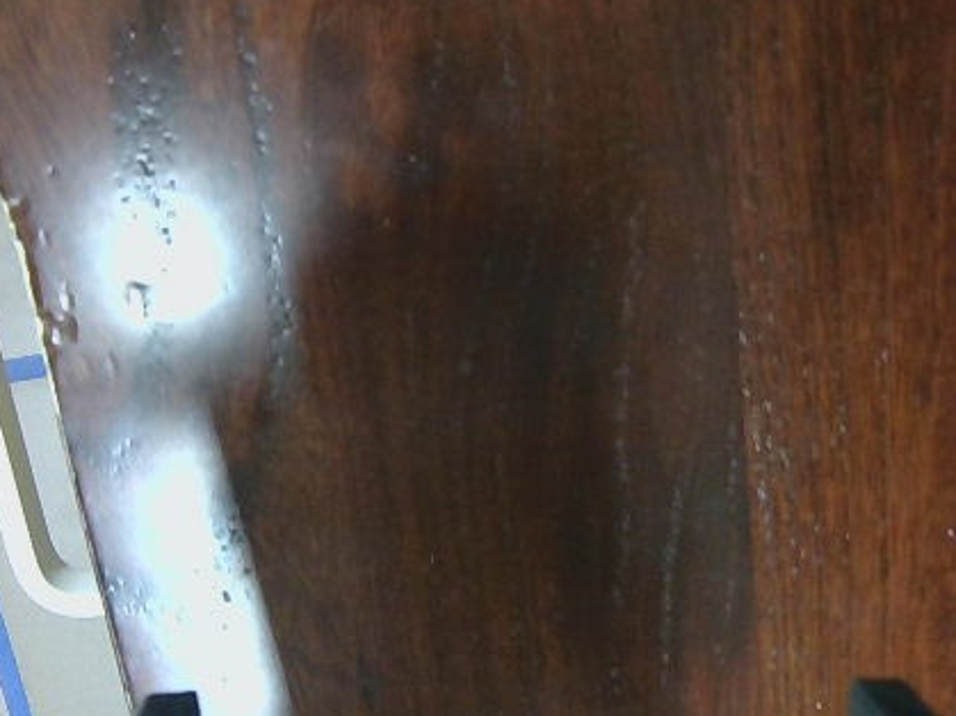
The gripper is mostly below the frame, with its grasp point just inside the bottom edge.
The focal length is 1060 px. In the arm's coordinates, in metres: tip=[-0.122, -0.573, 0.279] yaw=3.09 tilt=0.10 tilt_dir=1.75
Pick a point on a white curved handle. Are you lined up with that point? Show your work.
White curved handle: pixel (55, 587)
Spot straight below the gripper: (485, 521)
Error right in the image ≈ -0.114 m
Error up in the image ≈ -0.036 m
Image right, in the arm's axes = (cos(yaw), sin(yaw)) = (cos(3.09), sin(3.09)) = (-0.999, 0.052)
Image up, in the arm's axes = (-sin(yaw), cos(yaw)) = (-0.052, -0.999)
Move = error right × image right + error up × image up = -0.114 × (-0.999, 0.052) + (-0.036) × (-0.052, -0.999) = (0.116, 0.030) m
New position = tip + move = (-0.122, -0.573) + (0.116, 0.030) = (-0.006, -0.543) m
Distance to move = √(0.116² + 0.030²) = 0.120 m
Lined up (within 0.02 m)? 0.120 ≥ 0.02, so no
